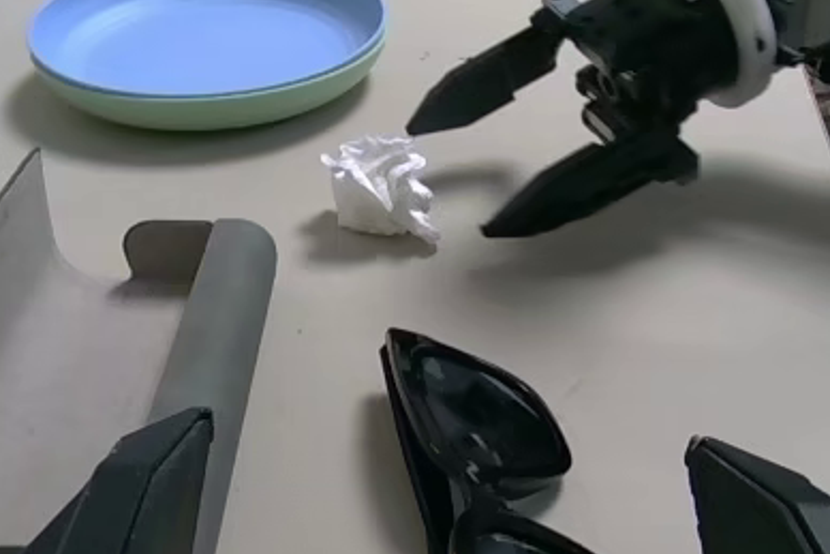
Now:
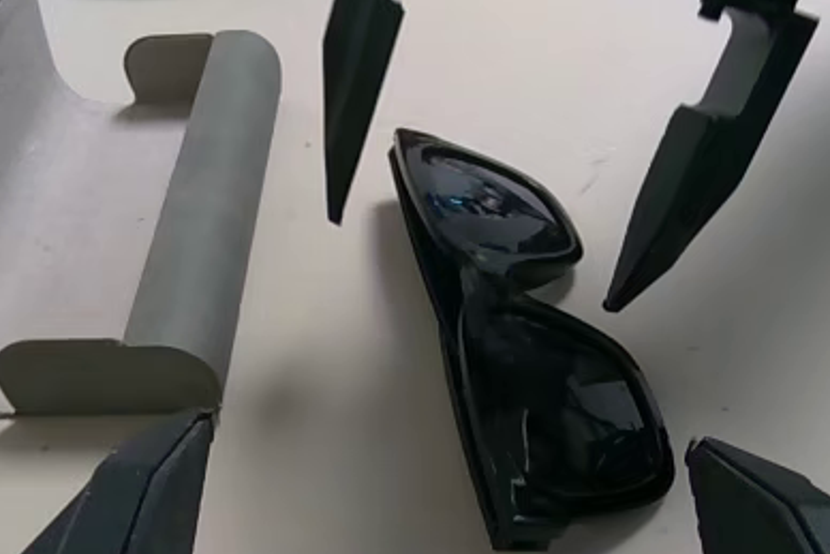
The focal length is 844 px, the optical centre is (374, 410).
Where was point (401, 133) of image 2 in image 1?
[393, 333]
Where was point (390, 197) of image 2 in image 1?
[380, 392]
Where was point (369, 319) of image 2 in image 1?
[355, 523]
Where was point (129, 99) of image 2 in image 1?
[126, 275]
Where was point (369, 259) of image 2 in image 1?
[356, 458]
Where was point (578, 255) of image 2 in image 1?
[566, 465]
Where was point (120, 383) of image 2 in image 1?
out of view
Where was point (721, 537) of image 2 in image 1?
on the gripper
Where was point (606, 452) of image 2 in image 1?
out of view
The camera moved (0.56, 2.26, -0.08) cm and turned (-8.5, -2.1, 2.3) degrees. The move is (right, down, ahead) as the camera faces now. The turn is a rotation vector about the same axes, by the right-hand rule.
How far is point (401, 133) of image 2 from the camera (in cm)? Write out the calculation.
In image 1: (393, 333)
Lens distortion: small
With the camera's turn undone = (393, 333) rotated by (8.5, 2.1, -2.3) degrees = (419, 203)
Shift in y = 203 - 133 = 70 px
Pixels from centre = 203 - 410 = -207 px
Depth = (focal length * move down - pixels from centre * move ahead) / shift = (844 * 2.26 - (-207) * (-0.08)) / 70 = (1907.44 - 16.56) / 70 = 1890.88 / 70 = 27.0 cm
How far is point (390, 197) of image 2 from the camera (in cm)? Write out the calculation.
In image 1: (380, 392)
Lens distortion: small
With the camera's turn undone = (380, 392) rotated by (8.5, 2.1, -2.3) degrees = (408, 264)
Shift in y = 264 - 197 = 67 px
Pixels from centre = 264 - 410 = -146 px
Depth = (focal length * move down - pixels from centre * move ahead) / shift = (844 * 2.26 - (-146) * (-0.08)) / 67 = (1907.44 - 11.68) / 67 = 1895.76 / 67 = 28.3 cm
